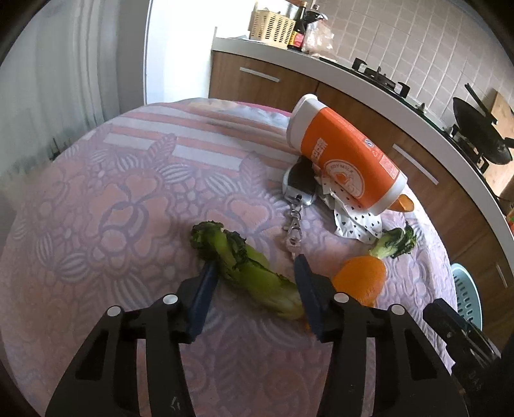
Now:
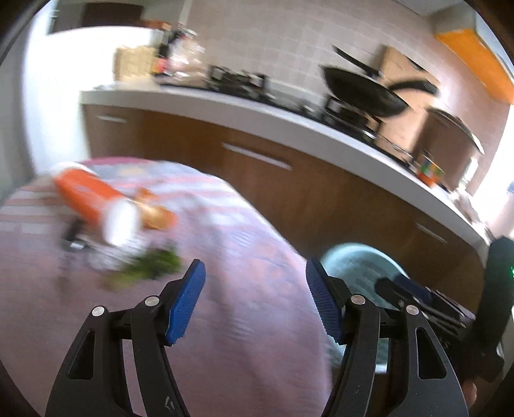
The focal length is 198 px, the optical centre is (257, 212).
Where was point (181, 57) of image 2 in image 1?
[316, 37]
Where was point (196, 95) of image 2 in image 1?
[374, 86]
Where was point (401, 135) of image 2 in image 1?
[493, 178]
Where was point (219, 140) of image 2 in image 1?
[386, 136]
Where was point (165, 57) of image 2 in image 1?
[301, 32]
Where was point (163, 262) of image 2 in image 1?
[407, 242]
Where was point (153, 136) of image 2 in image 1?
hidden
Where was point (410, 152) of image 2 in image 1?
[500, 198]
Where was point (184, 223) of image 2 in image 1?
hidden
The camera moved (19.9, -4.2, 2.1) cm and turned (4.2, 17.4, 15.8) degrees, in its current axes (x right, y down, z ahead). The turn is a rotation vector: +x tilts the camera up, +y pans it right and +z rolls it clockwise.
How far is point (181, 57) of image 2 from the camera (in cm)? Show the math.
Match in image 1: (316, 37)
Lens distortion: too large to triangulate
Depth ≈ 64.9 cm
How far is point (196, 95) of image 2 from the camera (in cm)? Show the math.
Match in image 1: (374, 86)
Lens distortion: too large to triangulate
Depth ≈ 35.6 cm
